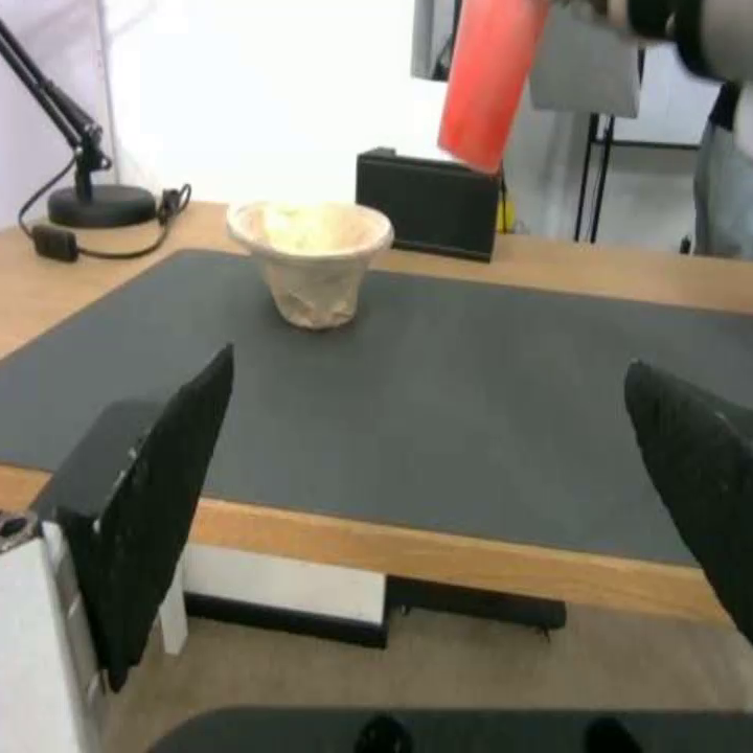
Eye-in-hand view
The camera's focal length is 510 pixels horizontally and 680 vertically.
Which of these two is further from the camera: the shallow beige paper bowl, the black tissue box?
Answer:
the black tissue box
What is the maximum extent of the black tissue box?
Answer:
~8 inches
